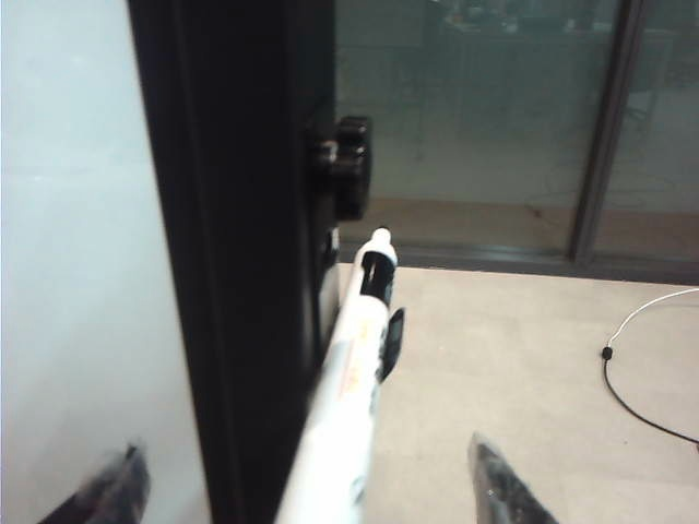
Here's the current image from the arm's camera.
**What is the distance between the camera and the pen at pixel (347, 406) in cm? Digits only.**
10.1

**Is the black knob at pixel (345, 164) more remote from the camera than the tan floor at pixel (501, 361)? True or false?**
False.

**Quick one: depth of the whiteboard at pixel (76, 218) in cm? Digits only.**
11.5

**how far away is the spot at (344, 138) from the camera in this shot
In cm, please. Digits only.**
9.4

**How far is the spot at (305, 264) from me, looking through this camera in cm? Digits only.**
9.7

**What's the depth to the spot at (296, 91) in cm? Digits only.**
8.1

